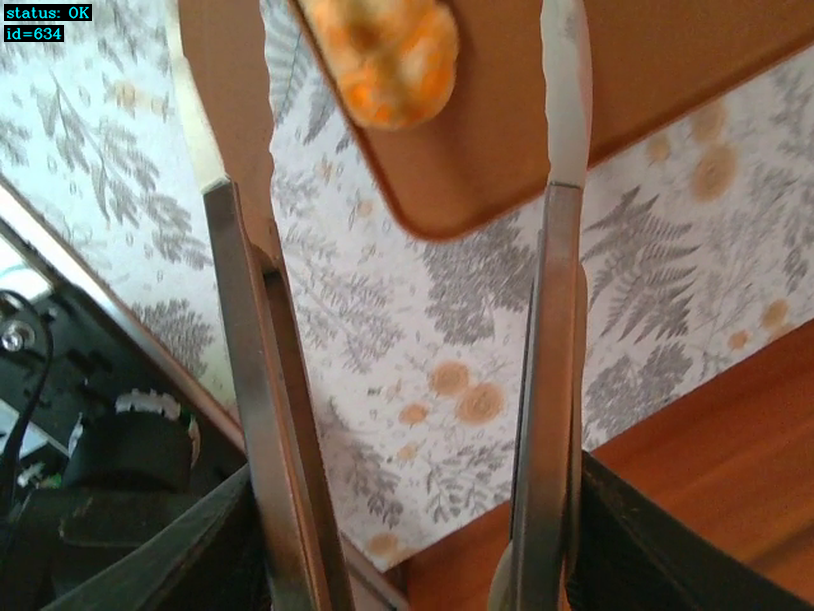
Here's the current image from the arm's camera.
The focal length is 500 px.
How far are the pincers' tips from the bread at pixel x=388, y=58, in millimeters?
185 mm.

